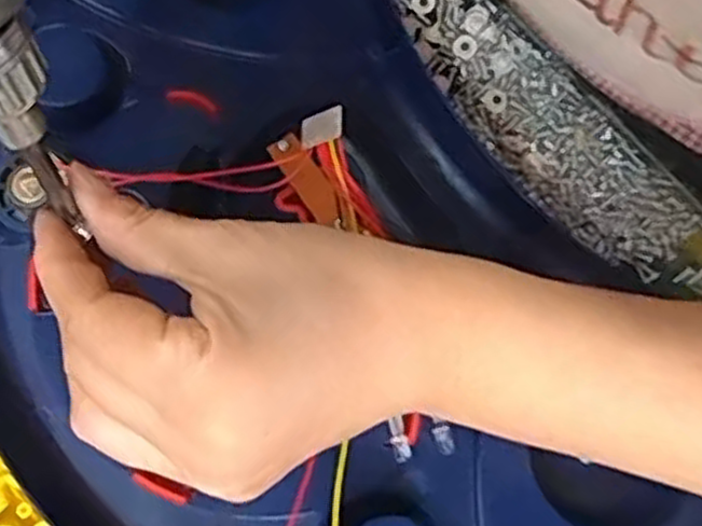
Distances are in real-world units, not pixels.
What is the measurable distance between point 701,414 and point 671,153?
0.17m

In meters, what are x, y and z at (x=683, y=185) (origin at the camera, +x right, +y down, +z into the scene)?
(0.135, -0.033, 0.362)

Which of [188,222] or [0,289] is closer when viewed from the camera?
[188,222]

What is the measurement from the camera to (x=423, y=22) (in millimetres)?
359

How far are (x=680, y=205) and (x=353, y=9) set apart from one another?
0.519 ft

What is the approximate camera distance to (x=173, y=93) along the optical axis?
29.9cm

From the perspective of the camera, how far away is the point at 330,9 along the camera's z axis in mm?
321

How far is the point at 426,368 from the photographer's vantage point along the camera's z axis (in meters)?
0.22

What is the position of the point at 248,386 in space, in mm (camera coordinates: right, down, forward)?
(-23, 27, 181)

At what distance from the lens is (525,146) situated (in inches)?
13.86

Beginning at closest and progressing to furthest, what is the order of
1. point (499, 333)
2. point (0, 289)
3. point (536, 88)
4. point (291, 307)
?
point (291, 307) → point (499, 333) → point (0, 289) → point (536, 88)

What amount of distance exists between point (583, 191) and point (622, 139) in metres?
0.03

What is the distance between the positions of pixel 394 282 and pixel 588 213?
164 millimetres

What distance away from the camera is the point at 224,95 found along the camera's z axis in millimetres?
306

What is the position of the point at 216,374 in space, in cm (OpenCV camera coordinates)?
(-3.0, 2.5, 17.9)

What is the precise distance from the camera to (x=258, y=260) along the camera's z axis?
0.21 m

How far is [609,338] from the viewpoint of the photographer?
22.0cm

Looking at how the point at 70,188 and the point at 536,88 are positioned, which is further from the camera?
the point at 536,88

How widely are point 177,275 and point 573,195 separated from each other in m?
0.20

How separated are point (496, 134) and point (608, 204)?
0.174ft

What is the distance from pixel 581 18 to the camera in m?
0.30

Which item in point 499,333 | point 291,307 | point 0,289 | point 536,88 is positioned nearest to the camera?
point 291,307

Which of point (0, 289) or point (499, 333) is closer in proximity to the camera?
point (499, 333)
